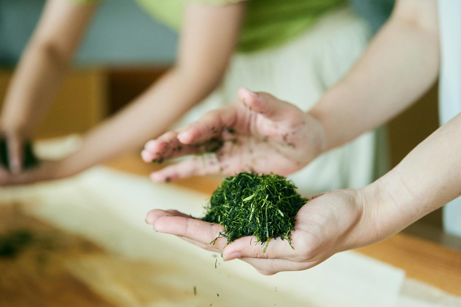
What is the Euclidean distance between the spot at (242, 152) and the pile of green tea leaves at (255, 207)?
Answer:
about 10.9 cm
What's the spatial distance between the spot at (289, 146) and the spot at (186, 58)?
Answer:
about 21.0 cm
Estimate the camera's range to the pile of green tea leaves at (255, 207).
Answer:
about 45.9 cm
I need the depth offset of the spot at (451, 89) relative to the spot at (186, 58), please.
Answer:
about -12.8 cm
